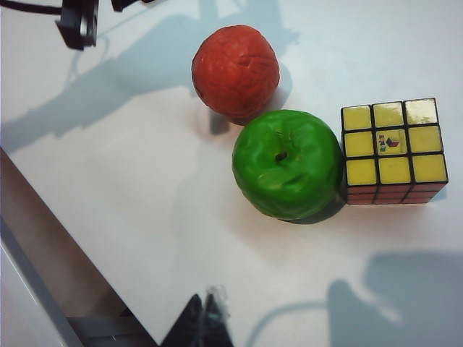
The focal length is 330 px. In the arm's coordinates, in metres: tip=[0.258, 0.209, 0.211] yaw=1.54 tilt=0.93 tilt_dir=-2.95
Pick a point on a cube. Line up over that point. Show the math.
Cube: pixel (393, 147)
Spot straight below the gripper: (291, 297)
Gap right in the image ≈ 0.076 m
Gap up in the image ≈ 0.090 m
Image right, in the arm's axes = (cos(yaw), sin(yaw)) = (cos(1.54), sin(1.54)) = (0.031, 1.000)
Image up, in the arm's axes = (-sin(yaw), cos(yaw)) = (-1.000, 0.031)
Move = gap right · image right + gap up · image up = 0.076 · (0.031, 1.000) + 0.090 · (-1.000, 0.031) = (-0.088, 0.079) m
Target = tip + move = (0.258, 0.209) + (-0.088, 0.079) = (0.170, 0.288) m
Distance to move = √((-0.088)² + 0.079²) = 0.118 m
Lined up already (within 0.02 m)? 0.118 ≥ 0.02, so no
